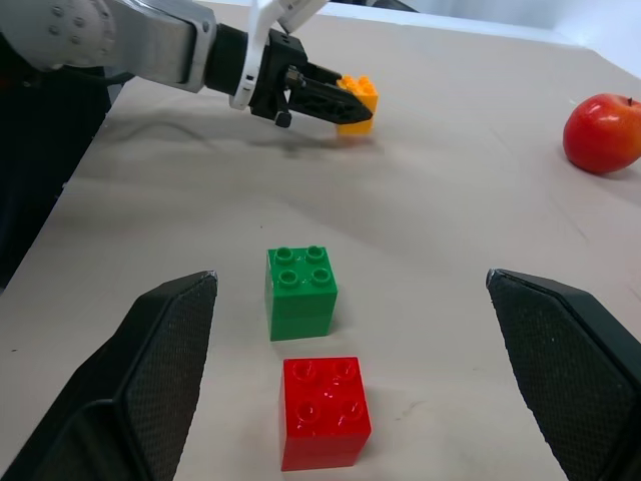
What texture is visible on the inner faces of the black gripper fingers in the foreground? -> The inner faces have a fine, mesh-like texture.
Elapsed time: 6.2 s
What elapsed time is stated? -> The stated elapsed time is 6.2 s.
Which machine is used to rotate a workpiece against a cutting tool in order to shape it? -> A lathe
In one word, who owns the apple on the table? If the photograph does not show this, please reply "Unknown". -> Unknown
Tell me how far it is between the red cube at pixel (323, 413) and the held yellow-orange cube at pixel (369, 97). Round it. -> ~27 centimeters.
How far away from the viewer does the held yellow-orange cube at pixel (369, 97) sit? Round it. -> ~34 centimeters.
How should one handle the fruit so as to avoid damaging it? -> Grip it gently to avoid bruising.
